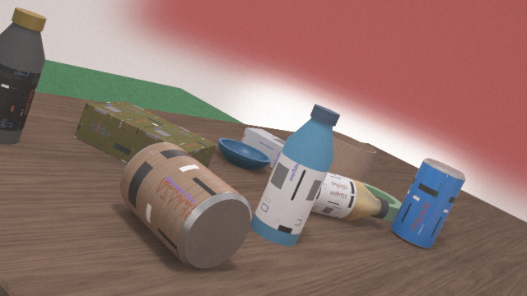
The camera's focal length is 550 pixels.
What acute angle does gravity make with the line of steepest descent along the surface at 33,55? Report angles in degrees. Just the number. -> 26
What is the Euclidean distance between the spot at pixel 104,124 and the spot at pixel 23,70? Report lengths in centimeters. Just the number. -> 13
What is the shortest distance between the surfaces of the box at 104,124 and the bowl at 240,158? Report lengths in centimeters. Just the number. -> 9
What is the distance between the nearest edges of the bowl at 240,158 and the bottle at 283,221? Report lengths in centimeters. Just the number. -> 18
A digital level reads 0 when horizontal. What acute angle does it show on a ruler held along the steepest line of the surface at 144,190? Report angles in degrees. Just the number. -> 85
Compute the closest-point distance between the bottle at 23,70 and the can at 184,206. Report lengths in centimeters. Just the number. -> 14
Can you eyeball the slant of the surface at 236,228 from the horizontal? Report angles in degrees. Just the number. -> 90
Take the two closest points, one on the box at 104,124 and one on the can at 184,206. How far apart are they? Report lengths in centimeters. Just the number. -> 8
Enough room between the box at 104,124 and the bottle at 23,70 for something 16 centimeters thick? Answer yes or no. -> No
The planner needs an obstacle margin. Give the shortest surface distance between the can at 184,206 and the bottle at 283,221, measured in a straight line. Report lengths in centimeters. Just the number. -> 9
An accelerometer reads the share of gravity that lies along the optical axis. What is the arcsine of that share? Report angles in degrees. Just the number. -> 11
